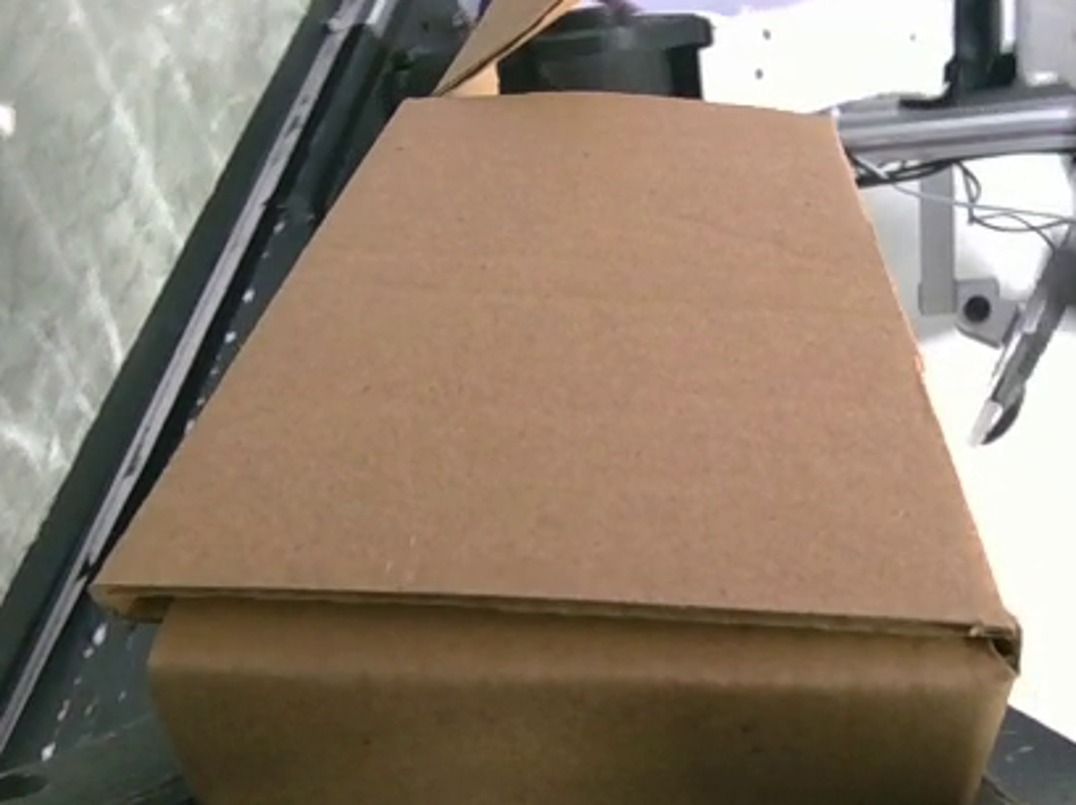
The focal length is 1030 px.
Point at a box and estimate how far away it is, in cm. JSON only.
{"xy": [582, 651], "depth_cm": 6.4}
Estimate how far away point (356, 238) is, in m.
0.105
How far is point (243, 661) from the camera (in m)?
0.063
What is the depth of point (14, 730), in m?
0.293
